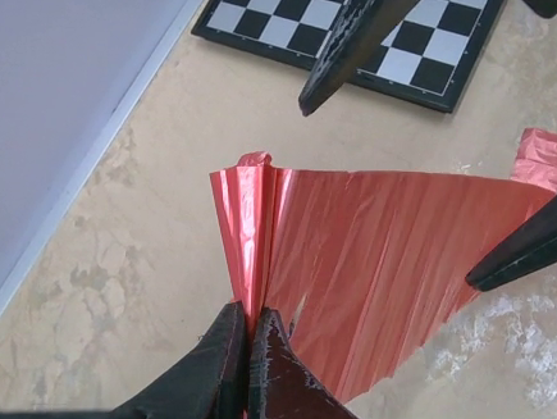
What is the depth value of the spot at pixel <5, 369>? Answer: 21.0 inches
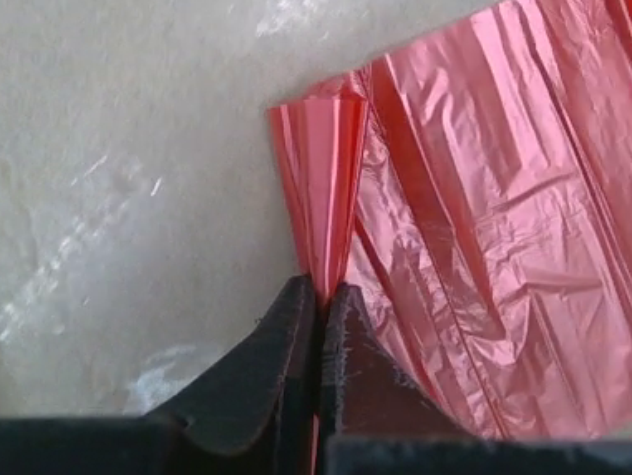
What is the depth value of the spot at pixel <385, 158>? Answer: 5.8 inches
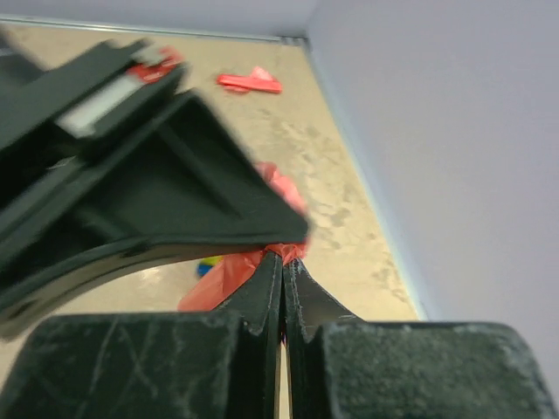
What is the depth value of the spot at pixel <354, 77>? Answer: 27.0 inches
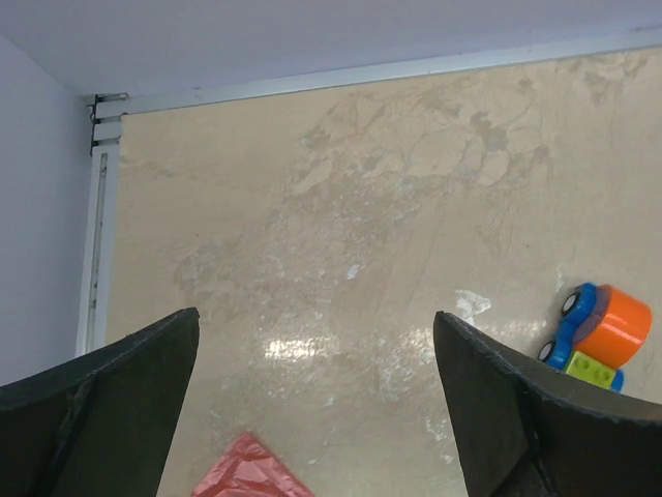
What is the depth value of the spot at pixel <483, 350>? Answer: 4.1 inches
